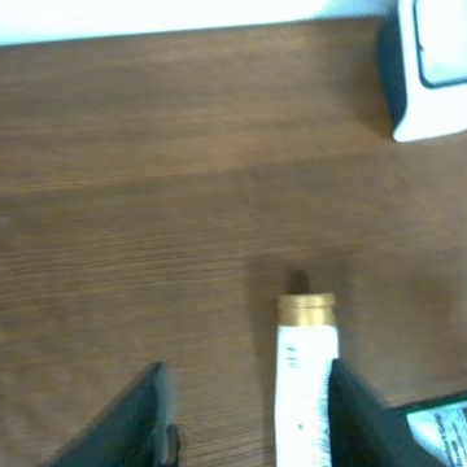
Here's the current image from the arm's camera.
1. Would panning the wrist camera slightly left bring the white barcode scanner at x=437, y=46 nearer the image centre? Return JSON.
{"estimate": "no"}
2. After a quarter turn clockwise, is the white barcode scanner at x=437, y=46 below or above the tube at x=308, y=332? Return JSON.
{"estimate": "below"}
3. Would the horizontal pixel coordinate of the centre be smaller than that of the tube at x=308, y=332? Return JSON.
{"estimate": "yes"}
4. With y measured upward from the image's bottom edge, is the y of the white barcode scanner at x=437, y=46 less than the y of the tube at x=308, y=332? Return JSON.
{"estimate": "no"}
